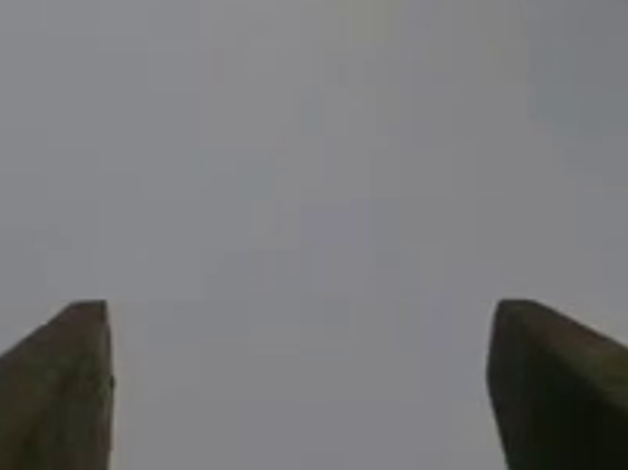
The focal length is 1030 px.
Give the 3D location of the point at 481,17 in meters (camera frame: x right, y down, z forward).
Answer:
(0.049, -0.066, 0.308)

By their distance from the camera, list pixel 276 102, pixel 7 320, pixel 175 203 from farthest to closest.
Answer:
pixel 276 102 > pixel 175 203 > pixel 7 320

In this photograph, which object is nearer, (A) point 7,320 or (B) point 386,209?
(A) point 7,320

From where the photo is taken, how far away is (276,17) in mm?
289

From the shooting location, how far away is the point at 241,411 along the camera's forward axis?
0.680ft

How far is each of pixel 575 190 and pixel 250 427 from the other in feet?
0.369

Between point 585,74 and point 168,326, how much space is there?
15.2cm

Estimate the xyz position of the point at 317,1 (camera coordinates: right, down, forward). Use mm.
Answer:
(0, -69, 297)

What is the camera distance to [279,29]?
286 millimetres

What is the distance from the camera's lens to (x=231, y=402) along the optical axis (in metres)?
0.209

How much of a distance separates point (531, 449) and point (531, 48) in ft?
0.728

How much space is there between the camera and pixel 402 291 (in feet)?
0.773

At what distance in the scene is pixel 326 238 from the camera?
0.791 feet

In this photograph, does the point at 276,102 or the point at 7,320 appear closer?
the point at 7,320

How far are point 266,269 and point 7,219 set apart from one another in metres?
0.060

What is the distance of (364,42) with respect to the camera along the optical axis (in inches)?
11.41

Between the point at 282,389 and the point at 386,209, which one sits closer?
the point at 282,389

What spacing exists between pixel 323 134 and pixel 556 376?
6.94 inches

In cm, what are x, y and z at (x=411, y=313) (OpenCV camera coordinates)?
(2.1, 1.7, 23.2)

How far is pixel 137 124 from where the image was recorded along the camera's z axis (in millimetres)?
251

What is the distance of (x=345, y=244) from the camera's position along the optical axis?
0.241 meters

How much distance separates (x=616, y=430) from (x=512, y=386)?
0.068 ft

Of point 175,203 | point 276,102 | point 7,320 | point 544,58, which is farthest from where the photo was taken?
point 544,58
